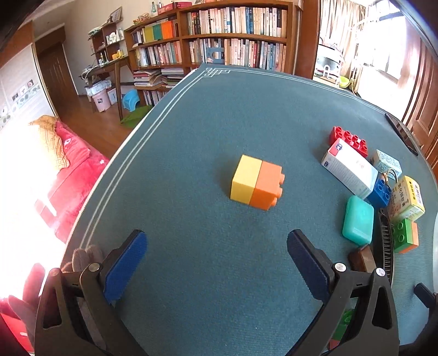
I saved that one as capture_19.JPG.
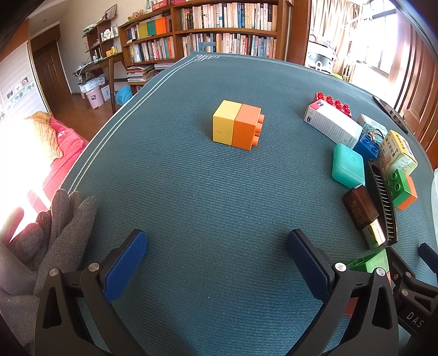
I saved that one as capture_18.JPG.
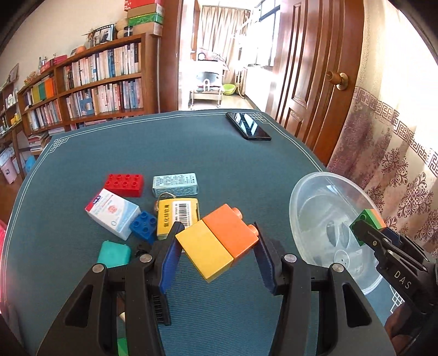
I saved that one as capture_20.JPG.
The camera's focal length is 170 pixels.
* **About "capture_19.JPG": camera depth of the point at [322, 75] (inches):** 75.9
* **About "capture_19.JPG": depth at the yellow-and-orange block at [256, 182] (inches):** 5.5
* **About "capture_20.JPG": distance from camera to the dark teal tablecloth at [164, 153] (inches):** 12.8
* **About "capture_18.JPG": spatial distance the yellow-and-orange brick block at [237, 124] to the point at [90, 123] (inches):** 91.8
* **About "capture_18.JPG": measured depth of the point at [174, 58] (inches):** 42.4
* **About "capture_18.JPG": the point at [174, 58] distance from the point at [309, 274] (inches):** 59.7
